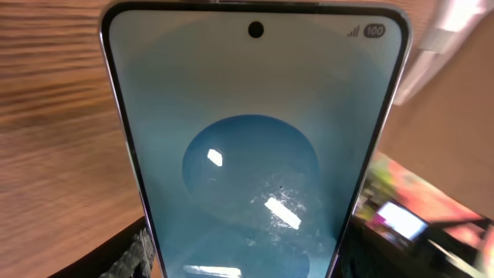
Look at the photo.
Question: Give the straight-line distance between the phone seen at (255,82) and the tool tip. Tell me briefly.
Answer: The gap is 0.057 m.

